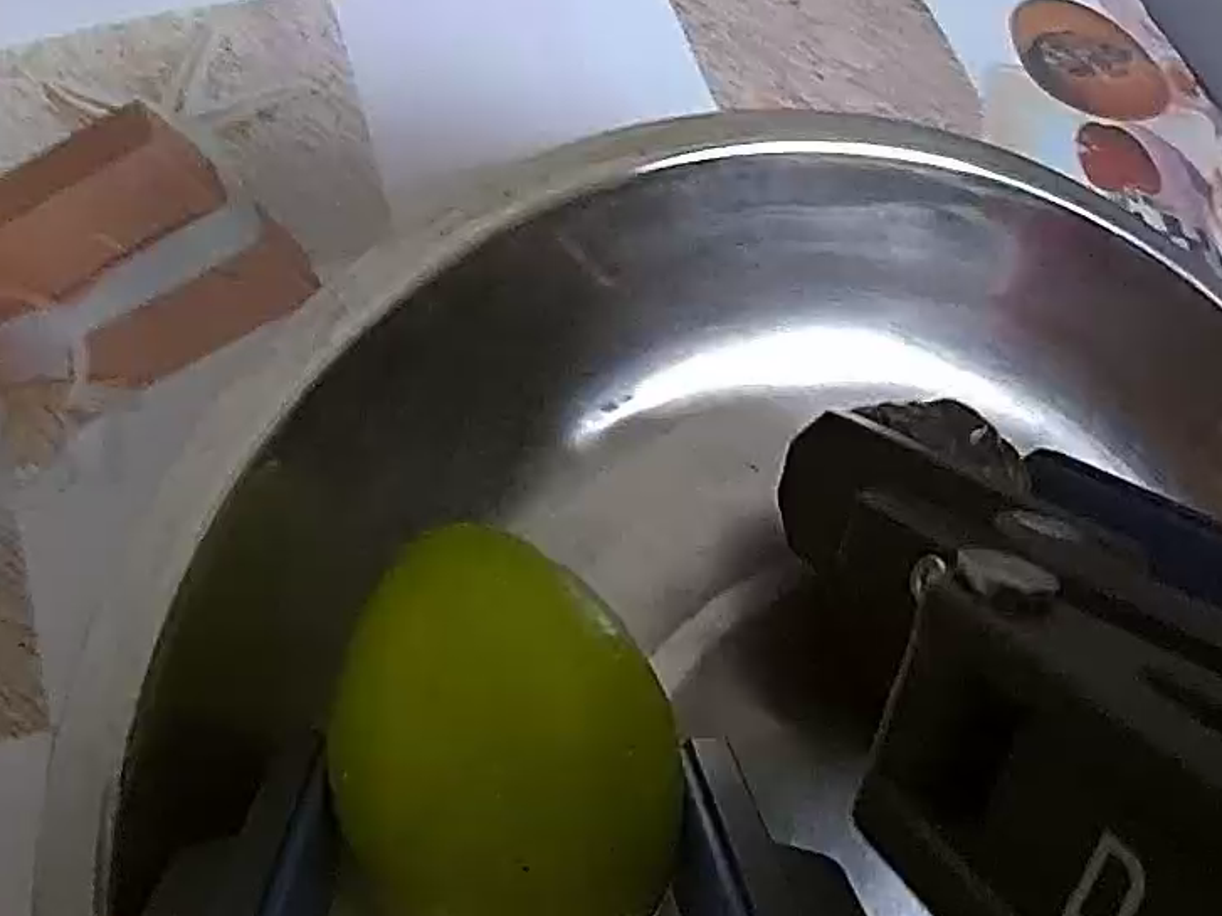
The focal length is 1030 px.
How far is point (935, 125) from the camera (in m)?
0.191
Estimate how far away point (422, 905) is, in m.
0.102
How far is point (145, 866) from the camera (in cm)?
9.9
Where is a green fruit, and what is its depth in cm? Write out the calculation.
Location: (496, 742)
Edges: (328, 750), (676, 750)
Size in pixels = 676 − 328 = 348 px
Actual size ≈ 3.7 cm
Distance = focal length × actual size ÷ size in pixels = 1030 × 3.7 ÷ 348 = 11.0 cm
